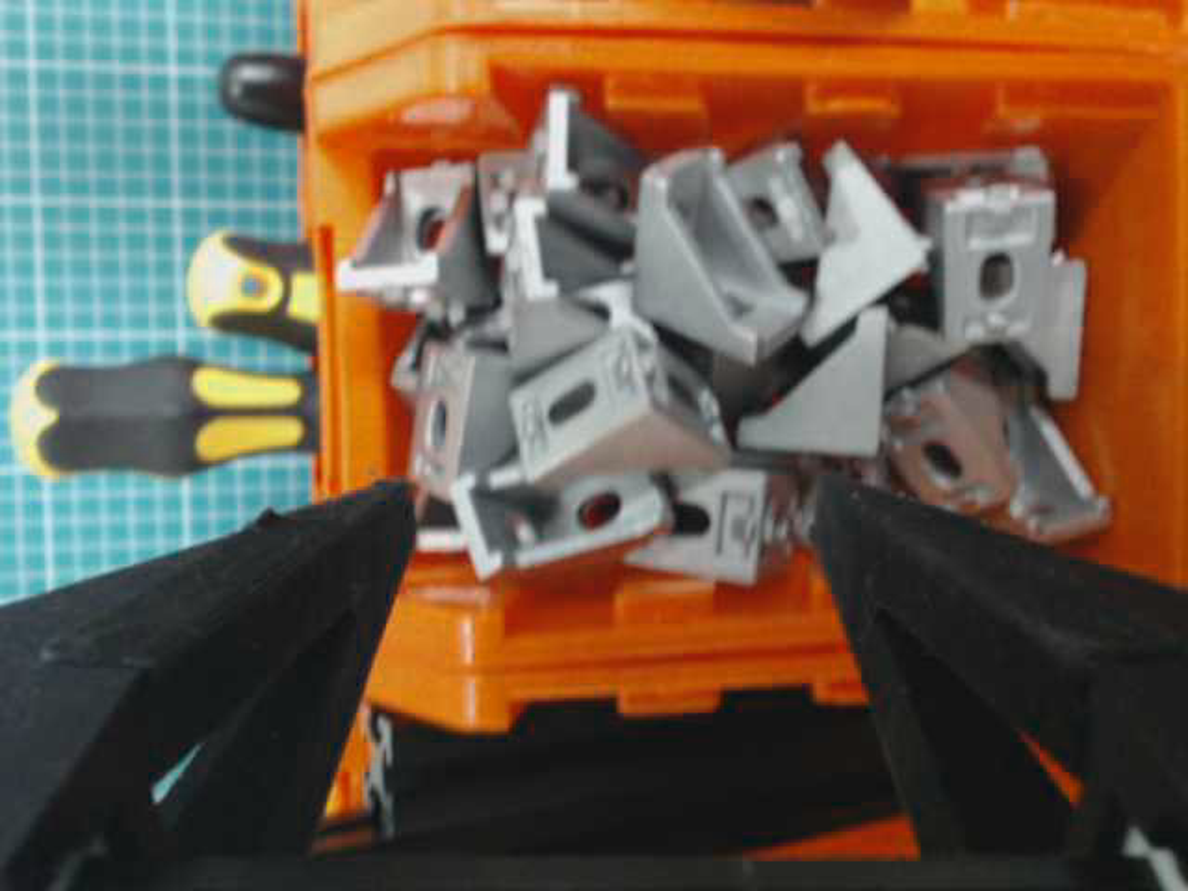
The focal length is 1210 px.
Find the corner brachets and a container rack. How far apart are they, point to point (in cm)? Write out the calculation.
Corner brachets: pixel (695, 264), depth ≈ 21.7 cm
Container rack: pixel (613, 639), depth ≈ 20.7 cm
Offset across the image ≈ 6.8 cm
Depth offset = 21.7 - 20.7 = 1.0 cm
Total distance = √(offset across the image² + depth offset²) = √(6.8² + 1.0²) = 6.9 cm
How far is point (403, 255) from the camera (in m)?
0.238
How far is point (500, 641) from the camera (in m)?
0.203
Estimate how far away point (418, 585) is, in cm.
23.0
